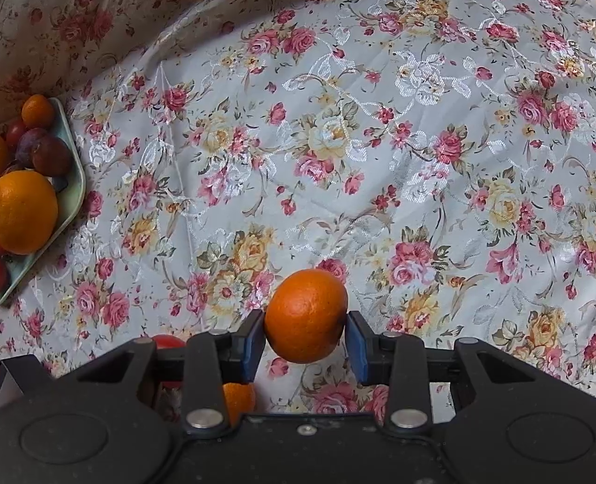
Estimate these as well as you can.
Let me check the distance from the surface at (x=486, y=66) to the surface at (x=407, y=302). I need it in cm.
Close to 18.0 cm.

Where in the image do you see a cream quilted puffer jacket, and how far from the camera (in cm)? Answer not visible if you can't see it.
not visible

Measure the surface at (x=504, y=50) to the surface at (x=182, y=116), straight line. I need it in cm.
~25.3 cm

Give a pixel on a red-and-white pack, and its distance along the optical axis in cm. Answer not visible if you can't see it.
not visible

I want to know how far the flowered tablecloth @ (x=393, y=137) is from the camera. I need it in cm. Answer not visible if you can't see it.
The flowered tablecloth @ (x=393, y=137) sits about 20.9 cm away.

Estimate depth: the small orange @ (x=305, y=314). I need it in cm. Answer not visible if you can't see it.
12.2 cm or so.

